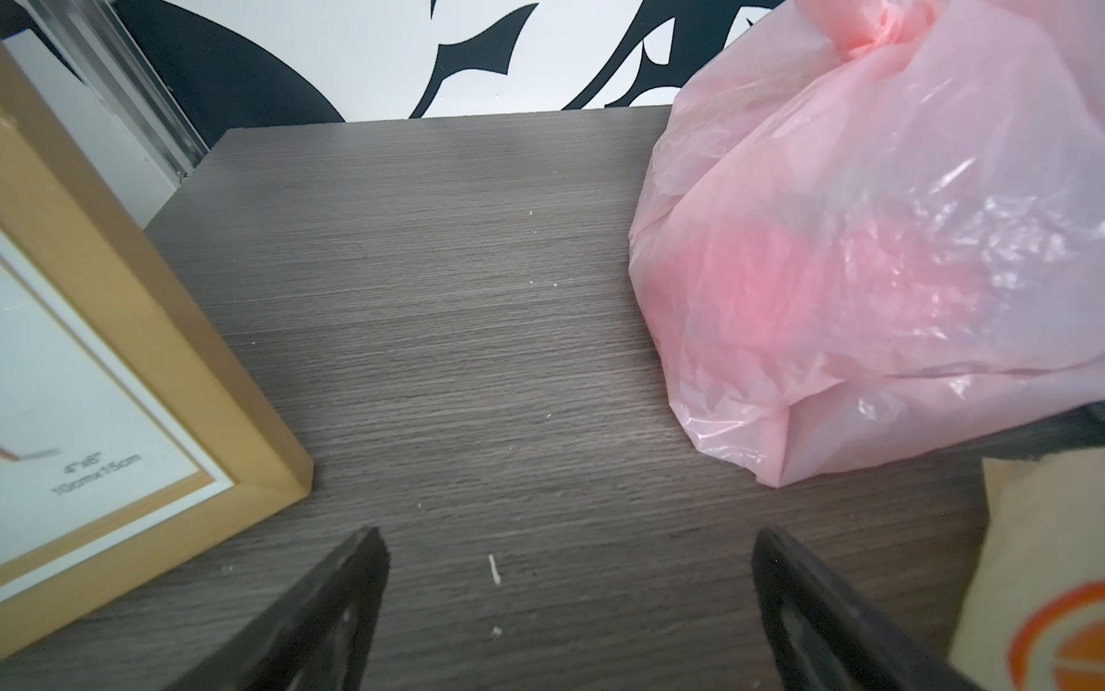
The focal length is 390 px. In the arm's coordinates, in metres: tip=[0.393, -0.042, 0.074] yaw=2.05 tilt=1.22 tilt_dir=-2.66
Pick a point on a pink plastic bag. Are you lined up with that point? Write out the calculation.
Pink plastic bag: at (869, 228)
Going straight down, the gripper lands at: (559, 604)
Gap right in the image ≈ 0.086 m
Gap up in the image ≈ 0.065 m
Image right, in the arm's axes = (cos(yaw), sin(yaw)) = (cos(2.05), sin(2.05)) = (-0.461, 0.887)
Image up, in the arm's axes = (-sin(yaw), cos(yaw)) = (-0.887, -0.461)
Move = gap right × image right + gap up × image up = 0.086 × (-0.461, 0.887) + 0.065 × (-0.887, -0.461) = (-0.097, 0.046) m
Target = tip + move = (0.393, -0.042) + (-0.097, 0.046) = (0.296, 0.004) m
Distance to move = √((-0.097)² + 0.046²) = 0.107 m
Lined up (within 0.02 m)? 0.107 ≥ 0.02, so no
